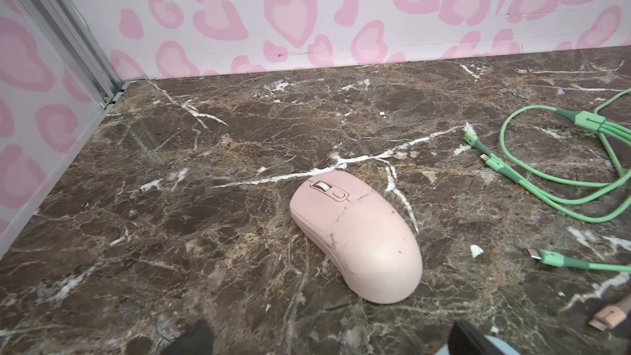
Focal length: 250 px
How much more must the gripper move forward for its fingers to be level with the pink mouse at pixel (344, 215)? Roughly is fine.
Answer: 3in
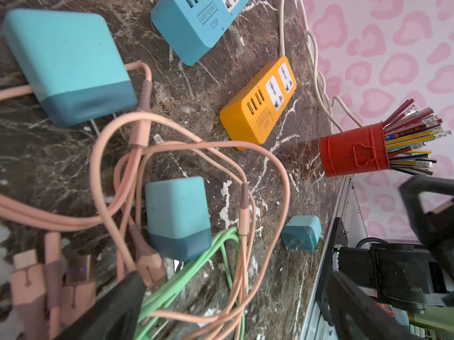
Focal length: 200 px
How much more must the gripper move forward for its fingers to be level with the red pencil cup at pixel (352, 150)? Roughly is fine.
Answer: 12in
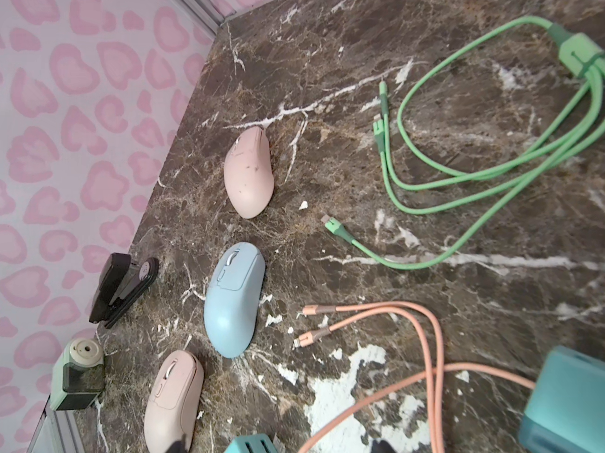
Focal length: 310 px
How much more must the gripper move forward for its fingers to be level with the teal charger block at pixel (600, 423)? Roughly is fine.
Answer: 1in
